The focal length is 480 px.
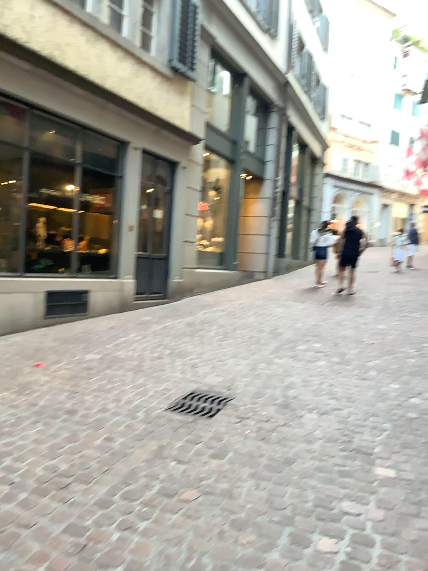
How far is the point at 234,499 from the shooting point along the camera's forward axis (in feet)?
7.38

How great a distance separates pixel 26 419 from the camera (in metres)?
3.06

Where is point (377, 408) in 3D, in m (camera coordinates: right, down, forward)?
(1.20, 0.95, 3.49)

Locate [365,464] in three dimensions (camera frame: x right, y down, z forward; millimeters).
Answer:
(846, 1025, 2637)

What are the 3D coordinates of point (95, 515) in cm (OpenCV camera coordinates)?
(-52, 105, 212)

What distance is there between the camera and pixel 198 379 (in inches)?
158

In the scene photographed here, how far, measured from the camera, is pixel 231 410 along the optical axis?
3.35 meters

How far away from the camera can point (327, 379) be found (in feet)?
13.5

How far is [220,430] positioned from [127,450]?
0.62 metres

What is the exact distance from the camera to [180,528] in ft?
6.66

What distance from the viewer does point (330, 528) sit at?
2.05 metres

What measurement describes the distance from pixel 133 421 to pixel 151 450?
0.43 meters

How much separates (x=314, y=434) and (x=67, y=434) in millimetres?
1524

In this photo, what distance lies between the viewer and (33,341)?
4.91 metres

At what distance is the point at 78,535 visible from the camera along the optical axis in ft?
6.49
